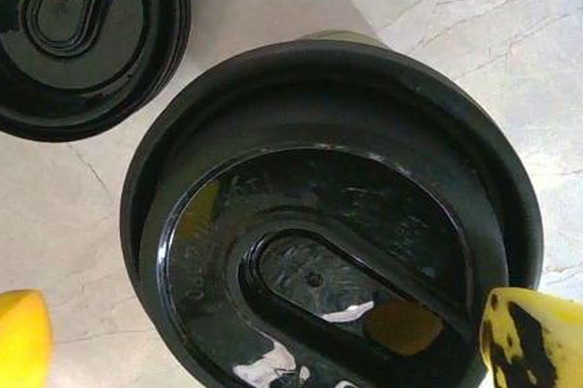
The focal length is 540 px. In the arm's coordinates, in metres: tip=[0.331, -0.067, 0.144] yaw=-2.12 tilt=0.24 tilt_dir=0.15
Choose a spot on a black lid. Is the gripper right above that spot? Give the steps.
Black lid: pixel (333, 252)
Spot straight below the gripper: (278, 265)
Gap right in the image ≈ 0.010 m
Gap up in the image ≈ 0.004 m
Image right, in the arm's axes = (cos(yaw), sin(yaw)) = (cos(-2.12), sin(-2.12)) = (-0.522, -0.853)
Image up, in the arm's axes = (-sin(yaw), cos(yaw)) = (0.853, -0.522)
Move = gap right × image right + gap up × image up = 0.010 × (-0.522, -0.853) + 0.004 × (0.853, -0.522) = (-0.002, -0.011) m
Goal = tip + move = (0.331, -0.067) + (-0.002, -0.011) = (0.329, -0.078) m
Length of the move = √((-0.002)² + (-0.011)²) = 0.011 m
Lined up (within 0.02 m)? 0.011 < 0.02, so yes
